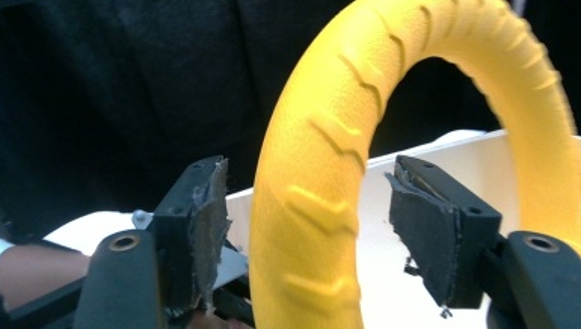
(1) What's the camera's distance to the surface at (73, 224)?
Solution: 134.8 centimeters
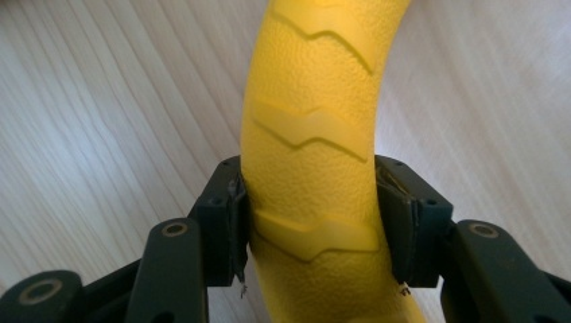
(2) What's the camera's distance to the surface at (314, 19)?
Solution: 6.8 centimeters
